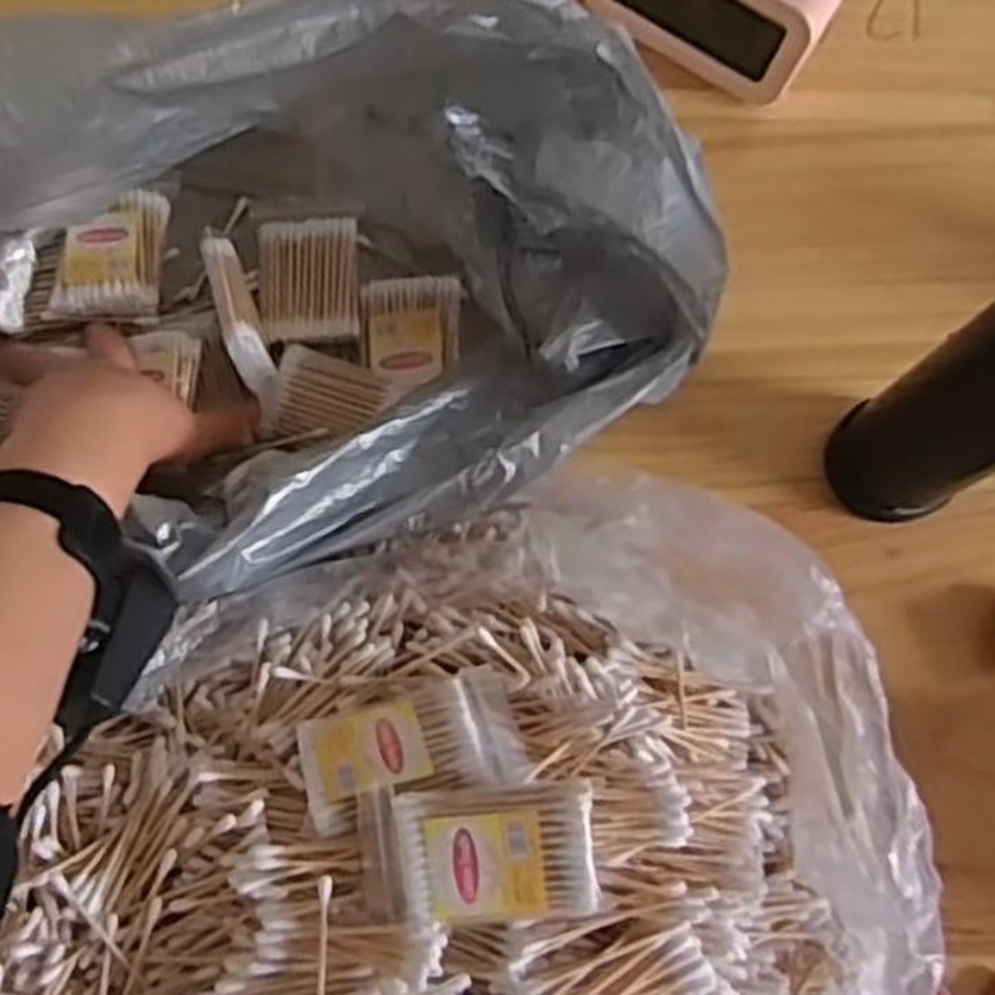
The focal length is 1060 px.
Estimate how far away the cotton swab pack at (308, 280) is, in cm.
59.7
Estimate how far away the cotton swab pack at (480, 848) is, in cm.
41.0
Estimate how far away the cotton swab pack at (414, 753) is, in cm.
43.7
